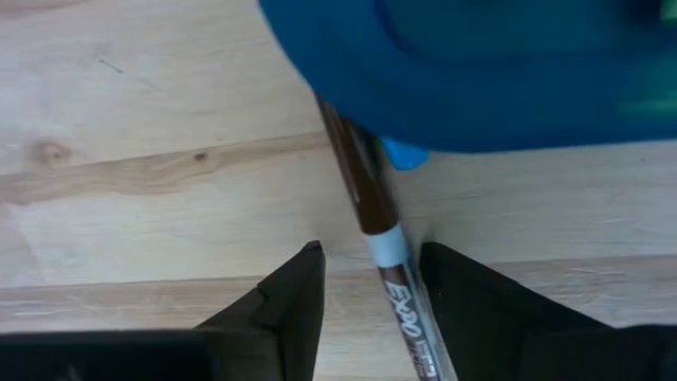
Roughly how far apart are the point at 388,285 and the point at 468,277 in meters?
0.030

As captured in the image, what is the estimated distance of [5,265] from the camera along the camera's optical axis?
13.3 centimetres

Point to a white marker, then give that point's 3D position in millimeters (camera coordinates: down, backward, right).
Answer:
(397, 302), at (33, -105, 17)

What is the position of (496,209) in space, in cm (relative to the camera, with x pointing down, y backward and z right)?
(0.4, -9.7, 4.4)

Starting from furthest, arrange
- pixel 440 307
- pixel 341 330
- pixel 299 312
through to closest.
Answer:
pixel 341 330, pixel 440 307, pixel 299 312

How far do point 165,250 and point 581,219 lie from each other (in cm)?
13.1

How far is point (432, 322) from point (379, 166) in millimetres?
56

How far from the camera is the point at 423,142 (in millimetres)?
93

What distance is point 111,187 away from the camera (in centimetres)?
11.3

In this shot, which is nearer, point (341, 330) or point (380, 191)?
point (380, 191)

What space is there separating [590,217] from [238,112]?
103 mm

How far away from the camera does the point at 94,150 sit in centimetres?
10.9

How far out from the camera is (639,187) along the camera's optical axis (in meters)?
0.089

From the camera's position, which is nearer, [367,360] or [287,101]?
[287,101]

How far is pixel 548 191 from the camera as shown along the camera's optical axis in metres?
0.093

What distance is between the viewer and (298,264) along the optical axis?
88 millimetres

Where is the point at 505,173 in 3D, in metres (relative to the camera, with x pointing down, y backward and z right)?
(-0.006, -0.093, 0.045)

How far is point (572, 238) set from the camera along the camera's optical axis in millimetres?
96
